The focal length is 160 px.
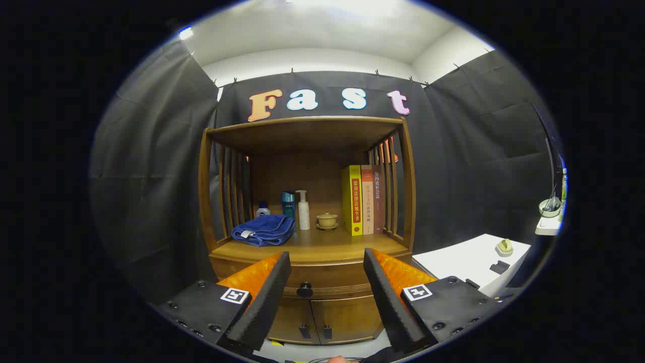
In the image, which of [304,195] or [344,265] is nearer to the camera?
[344,265]

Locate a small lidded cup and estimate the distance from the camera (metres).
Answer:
[327,221], 0.647 metres

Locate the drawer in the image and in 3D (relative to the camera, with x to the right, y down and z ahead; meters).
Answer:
(322, 288), at (-0.011, 0.303, 0.359)

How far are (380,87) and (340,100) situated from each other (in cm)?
46.4

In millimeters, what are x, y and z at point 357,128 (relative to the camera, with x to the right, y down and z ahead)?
(89, -201, 450)

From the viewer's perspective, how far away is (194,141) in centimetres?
87.6

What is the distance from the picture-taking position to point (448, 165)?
1178 millimetres

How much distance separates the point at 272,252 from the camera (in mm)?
410

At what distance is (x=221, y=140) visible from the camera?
17.60 inches

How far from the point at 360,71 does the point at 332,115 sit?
0.743 meters

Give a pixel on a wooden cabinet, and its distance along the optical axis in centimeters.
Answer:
(307, 242), 51.1 centimeters

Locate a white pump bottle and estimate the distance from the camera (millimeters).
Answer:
[303,210], 679 millimeters

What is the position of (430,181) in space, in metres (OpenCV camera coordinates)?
(0.863, -0.061, 1.182)

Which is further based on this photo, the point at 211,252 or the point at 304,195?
the point at 304,195

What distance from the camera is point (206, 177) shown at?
0.377 metres

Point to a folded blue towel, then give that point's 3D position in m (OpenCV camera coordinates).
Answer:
[263, 230], at (-0.199, 0.152, 0.480)

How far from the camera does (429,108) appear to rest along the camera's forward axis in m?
1.214

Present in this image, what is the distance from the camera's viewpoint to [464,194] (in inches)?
43.42

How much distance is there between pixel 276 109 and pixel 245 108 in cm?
30.4

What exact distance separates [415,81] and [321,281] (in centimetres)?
207.1

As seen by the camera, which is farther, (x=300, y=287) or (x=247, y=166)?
(x=247, y=166)

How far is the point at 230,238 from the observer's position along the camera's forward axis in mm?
479
